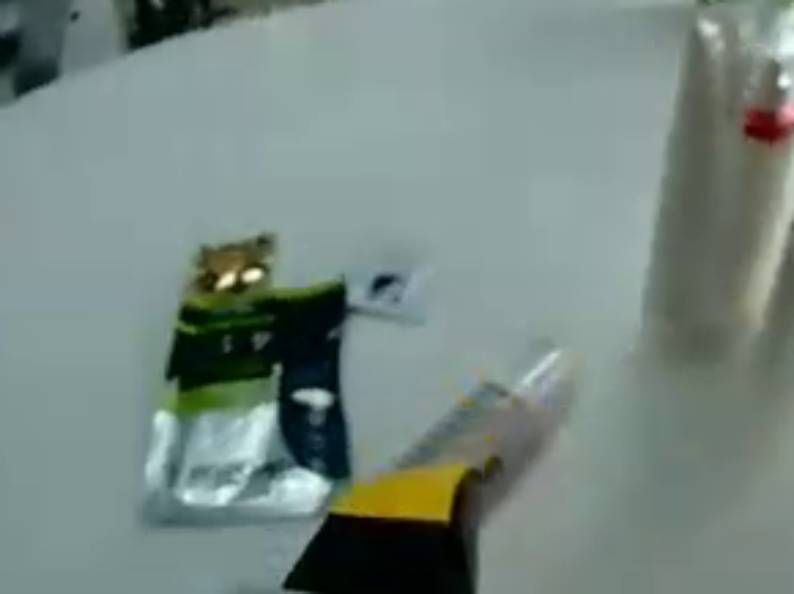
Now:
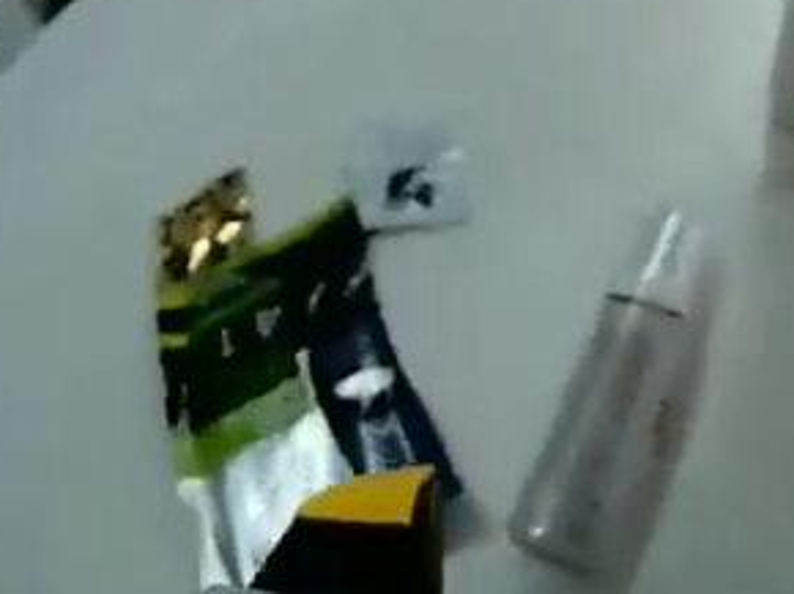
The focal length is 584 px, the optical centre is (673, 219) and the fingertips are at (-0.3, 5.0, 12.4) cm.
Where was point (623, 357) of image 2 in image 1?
[483, 428]
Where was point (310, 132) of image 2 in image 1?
[330, 227]
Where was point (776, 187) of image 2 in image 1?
[647, 358]
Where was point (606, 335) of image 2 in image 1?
[475, 408]
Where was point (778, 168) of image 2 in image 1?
[648, 342]
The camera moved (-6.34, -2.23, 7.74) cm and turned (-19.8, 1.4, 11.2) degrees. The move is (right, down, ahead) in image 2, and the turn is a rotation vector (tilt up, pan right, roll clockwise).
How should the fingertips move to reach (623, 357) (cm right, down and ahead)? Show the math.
Match in image 1: (483, 428)
Lens distortion: too large to triangulate
Depth ≈ 16.8 cm
Right of the camera = (x − centre x) × depth ÷ focal length = (623 − 673) × 16.8 ÷ 584 = -1.4 cm
Down from the camera = (y − centre y) × depth ÷ focal length = (357 − 219) × 16.8 ÷ 584 = 4.0 cm
Offset = (right, down, depth) − fingertips = (-1.4, 4.0, 16.8) − (-0.3, 5.0, 12.4) = (-1.1, -1.0, 4.4) cm
Would the fingertips close on that exact spot? no
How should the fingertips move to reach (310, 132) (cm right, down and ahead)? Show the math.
Match in image 1: (330, 227)
Lens distortion: too large to triangulate
Depth ≈ 26.8 cm
Right of the camera ≈ -19.5 cm
Down from the camera ≈ -4.7 cm
Offset = (right, down, depth) − fingertips = (-19.5, -4.7, 26.8) − (-0.3, 5.0, 12.4) = (-19.2, -9.7, 14.4) cm
Would the fingertips close on that exact spot? no
